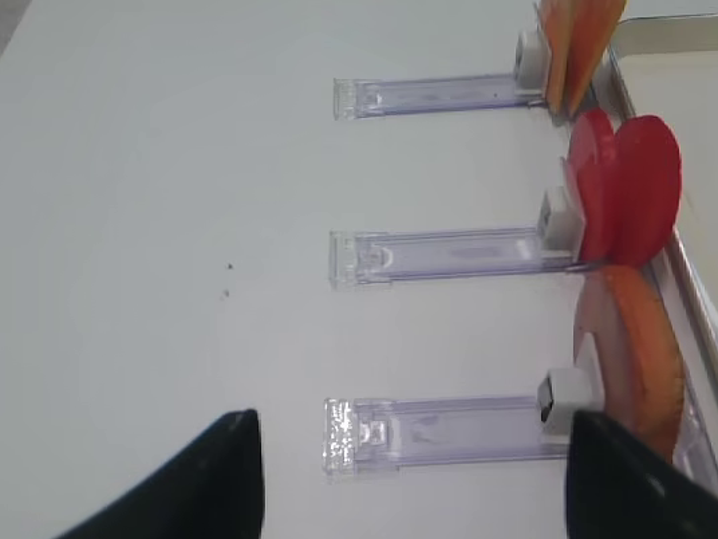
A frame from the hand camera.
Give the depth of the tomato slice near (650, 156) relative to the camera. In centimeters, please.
The tomato slice near (650, 156) is at a depth of 33.1 cm.
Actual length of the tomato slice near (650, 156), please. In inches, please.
A ruler laid along the tomato slice near (650, 156) would read about 3.0 in.
